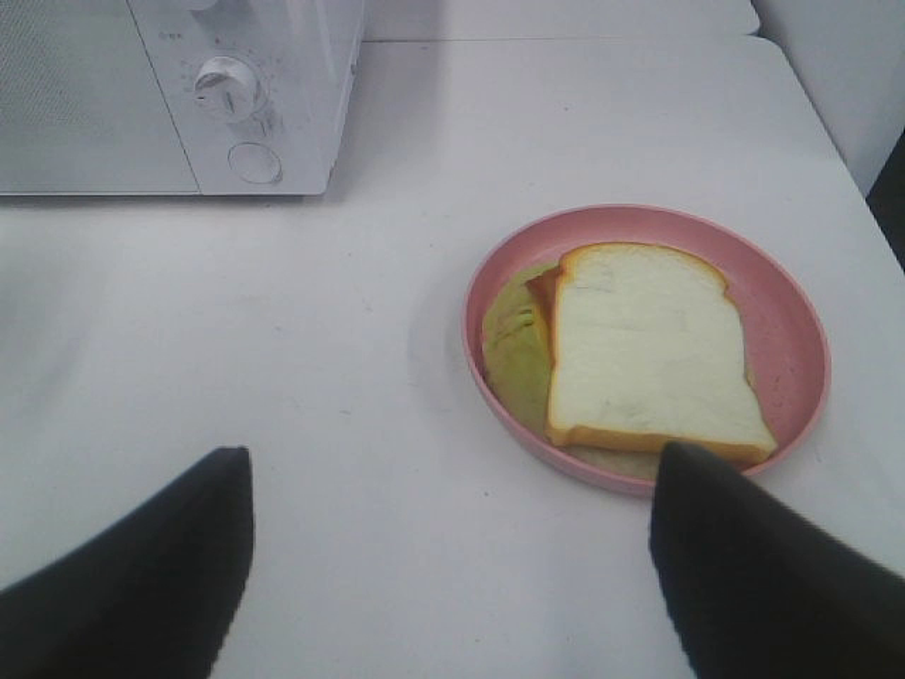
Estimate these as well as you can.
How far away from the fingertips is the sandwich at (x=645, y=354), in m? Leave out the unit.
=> 0.276
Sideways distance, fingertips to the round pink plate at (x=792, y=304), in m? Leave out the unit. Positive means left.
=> -0.214
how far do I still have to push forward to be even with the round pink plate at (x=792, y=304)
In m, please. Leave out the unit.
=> 0.300
